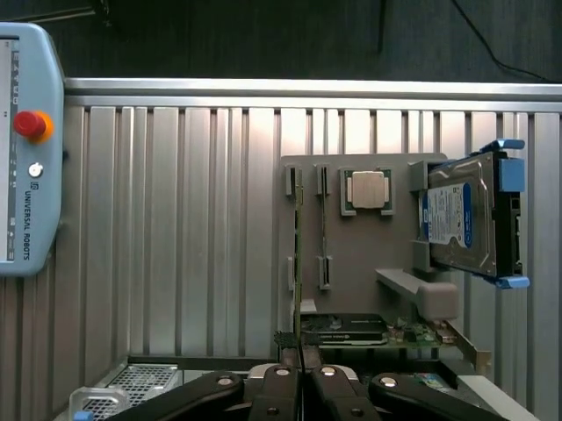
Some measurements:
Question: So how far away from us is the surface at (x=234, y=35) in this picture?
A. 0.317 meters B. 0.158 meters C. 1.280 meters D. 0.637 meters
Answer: C.

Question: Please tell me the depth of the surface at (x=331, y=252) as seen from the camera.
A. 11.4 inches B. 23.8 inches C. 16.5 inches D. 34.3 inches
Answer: C.

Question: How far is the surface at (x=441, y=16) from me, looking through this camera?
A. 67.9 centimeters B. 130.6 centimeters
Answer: B.

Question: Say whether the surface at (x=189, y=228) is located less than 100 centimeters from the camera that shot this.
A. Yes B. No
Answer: A.

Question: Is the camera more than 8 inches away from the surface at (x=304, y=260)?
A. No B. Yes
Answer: B.

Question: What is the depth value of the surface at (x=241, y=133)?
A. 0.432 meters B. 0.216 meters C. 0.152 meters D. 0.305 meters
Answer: A.

